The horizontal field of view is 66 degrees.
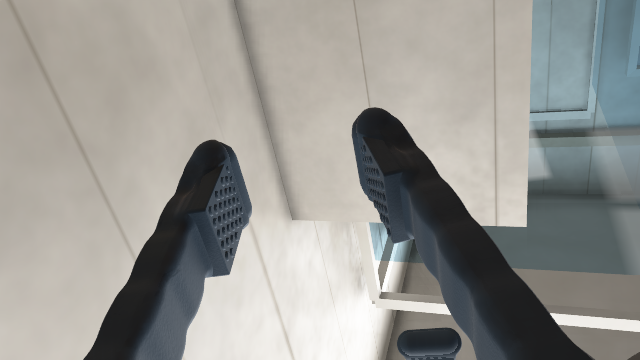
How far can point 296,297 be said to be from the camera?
1.05 meters

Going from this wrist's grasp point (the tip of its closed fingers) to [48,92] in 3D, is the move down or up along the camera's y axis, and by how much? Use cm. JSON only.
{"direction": "up", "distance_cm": 8.0}

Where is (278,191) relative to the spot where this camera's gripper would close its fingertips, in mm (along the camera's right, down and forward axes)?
(-74, 27, 786)

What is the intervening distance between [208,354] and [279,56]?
48.9 centimetres

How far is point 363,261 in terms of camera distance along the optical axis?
1403 millimetres

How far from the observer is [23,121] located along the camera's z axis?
452mm

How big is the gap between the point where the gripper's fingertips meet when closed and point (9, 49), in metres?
0.39

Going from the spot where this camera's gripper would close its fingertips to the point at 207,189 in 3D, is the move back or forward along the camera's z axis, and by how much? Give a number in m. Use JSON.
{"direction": "back", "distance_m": 0.028}

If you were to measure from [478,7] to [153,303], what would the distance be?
70.0cm

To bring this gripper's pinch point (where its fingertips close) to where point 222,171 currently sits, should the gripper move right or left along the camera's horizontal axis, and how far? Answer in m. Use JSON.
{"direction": "left", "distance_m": 0.024}

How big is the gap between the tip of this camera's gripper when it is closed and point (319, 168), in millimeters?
758

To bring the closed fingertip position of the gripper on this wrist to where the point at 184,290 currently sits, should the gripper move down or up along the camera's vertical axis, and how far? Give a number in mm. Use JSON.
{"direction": "down", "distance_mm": 33}

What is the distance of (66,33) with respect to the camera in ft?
1.63

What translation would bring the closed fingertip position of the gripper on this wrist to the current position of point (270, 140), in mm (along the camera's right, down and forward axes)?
(-86, -70, 754)

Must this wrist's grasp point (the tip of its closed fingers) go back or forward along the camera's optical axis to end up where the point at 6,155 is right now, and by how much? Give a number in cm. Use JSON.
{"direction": "forward", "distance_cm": 26.0}

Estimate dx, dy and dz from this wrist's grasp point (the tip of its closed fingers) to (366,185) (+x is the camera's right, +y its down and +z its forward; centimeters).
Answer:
(2.3, 0.7, -0.5)

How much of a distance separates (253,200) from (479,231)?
2.534 feet

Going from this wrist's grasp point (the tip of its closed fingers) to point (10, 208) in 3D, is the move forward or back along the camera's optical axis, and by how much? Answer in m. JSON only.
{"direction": "forward", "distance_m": 0.263}

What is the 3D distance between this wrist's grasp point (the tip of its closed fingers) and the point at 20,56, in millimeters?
396

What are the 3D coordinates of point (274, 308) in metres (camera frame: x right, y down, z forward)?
(-0.087, 0.247, 0.945)
